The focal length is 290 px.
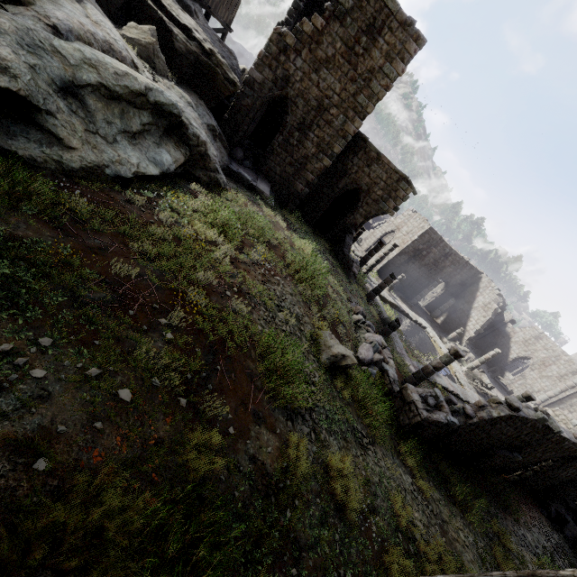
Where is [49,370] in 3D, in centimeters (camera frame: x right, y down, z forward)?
(-240, 82, 289)

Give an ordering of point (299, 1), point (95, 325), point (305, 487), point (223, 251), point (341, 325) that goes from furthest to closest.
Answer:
point (299, 1), point (341, 325), point (223, 251), point (305, 487), point (95, 325)

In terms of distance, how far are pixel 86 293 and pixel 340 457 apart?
577cm

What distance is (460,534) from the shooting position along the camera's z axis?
29.4 ft

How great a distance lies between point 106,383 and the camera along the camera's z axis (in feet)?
10.3

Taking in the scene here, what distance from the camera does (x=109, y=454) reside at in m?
2.81

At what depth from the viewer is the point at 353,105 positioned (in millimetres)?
15031

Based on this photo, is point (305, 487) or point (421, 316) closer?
point (305, 487)

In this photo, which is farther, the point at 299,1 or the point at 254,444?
the point at 299,1

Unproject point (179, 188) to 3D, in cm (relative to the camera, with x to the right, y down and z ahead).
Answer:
(-330, -302, 876)

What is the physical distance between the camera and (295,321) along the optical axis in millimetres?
8367

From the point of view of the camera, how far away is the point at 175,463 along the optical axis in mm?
3379

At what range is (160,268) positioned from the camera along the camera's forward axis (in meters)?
5.24

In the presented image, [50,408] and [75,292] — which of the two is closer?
[50,408]

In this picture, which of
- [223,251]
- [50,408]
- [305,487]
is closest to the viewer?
[50,408]

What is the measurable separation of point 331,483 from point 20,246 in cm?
617

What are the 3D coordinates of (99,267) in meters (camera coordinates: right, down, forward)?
(-2.84, -0.32, 4.33)

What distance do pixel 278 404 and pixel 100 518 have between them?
3167 millimetres

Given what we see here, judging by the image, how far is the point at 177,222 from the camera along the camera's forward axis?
711cm

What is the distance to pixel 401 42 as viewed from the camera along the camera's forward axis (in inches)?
537

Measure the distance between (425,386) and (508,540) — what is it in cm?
768

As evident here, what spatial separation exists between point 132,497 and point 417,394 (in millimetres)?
10272

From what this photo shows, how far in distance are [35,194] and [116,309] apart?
2348mm
